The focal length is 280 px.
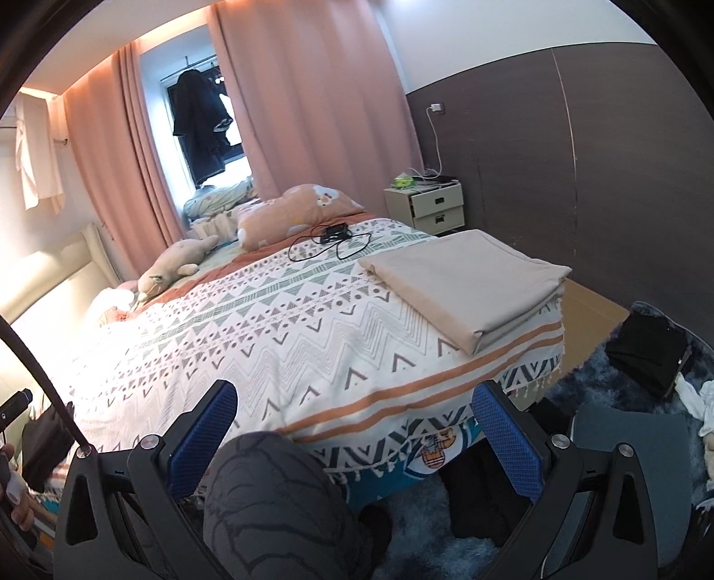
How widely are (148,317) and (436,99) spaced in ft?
7.122

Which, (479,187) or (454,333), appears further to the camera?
(479,187)

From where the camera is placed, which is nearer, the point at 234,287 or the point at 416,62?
the point at 234,287

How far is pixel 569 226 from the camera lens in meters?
1.169

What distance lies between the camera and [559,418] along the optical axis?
0.628 m

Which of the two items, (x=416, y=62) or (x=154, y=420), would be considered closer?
(x=154, y=420)

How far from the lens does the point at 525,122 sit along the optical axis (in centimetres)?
114.6

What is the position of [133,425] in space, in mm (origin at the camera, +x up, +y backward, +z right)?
(-292, -452, -498)

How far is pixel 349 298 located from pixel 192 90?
2398 millimetres

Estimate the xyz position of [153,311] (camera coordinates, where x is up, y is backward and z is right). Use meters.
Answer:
(-0.081, -1.024, -0.867)

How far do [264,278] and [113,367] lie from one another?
651 mm

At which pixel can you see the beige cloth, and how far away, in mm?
(462, 286), 563 mm

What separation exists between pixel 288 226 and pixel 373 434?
109.7 cm

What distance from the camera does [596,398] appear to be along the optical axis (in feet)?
2.102

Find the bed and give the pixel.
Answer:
(277, 340)

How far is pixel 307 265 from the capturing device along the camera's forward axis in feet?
3.233

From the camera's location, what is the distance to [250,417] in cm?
44.2

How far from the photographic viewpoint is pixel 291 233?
1.342m

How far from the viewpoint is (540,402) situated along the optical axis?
701 mm
